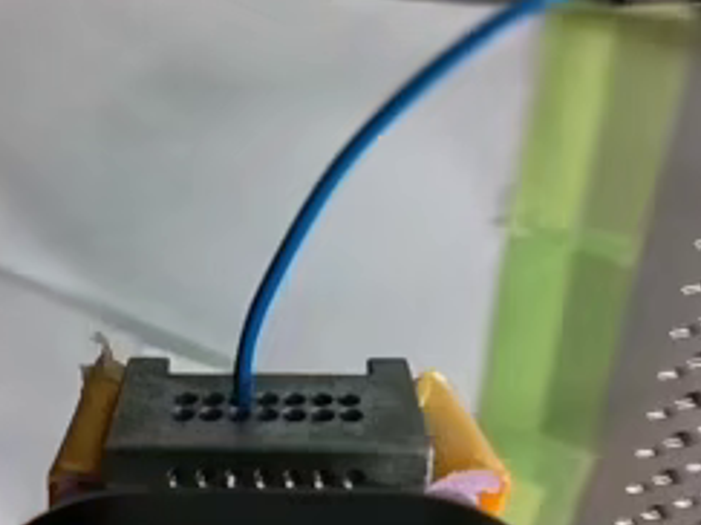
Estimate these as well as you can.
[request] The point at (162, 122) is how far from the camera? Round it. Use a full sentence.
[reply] From the lens, the point at (162, 122) is about 16 inches away.
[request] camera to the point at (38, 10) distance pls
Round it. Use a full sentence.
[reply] The distance between the camera and the point at (38, 10) comes out to 16 inches.
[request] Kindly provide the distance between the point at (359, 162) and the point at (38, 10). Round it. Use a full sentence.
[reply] A string stretched from the point at (359, 162) to the point at (38, 10) would measure 7 inches.
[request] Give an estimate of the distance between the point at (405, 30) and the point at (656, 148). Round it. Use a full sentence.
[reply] Measured in 3D, the distance from the point at (405, 30) to the point at (656, 148) is 4 inches.
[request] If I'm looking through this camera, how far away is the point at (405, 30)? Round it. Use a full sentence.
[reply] From the lens, the point at (405, 30) is about 14 inches away.
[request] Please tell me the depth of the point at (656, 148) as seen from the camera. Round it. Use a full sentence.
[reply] The distance from the camera to the point at (656, 148) is 13 inches.
